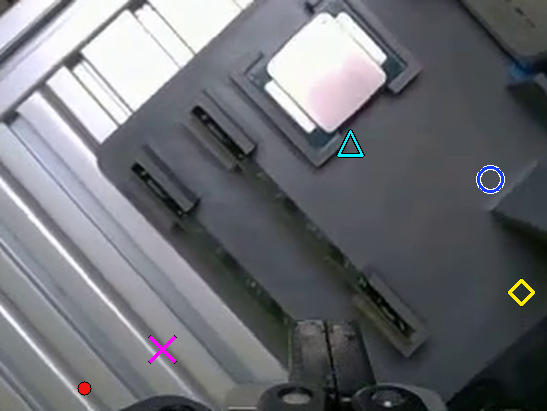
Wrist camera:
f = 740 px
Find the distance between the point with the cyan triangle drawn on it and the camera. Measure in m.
0.335 m
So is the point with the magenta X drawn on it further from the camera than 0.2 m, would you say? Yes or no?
yes
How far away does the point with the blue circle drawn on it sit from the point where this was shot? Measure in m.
0.337 m
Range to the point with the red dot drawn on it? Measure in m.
0.354 m
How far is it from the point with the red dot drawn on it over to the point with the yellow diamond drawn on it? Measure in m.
0.209 m
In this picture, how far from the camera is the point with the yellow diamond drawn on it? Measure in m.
0.341 m
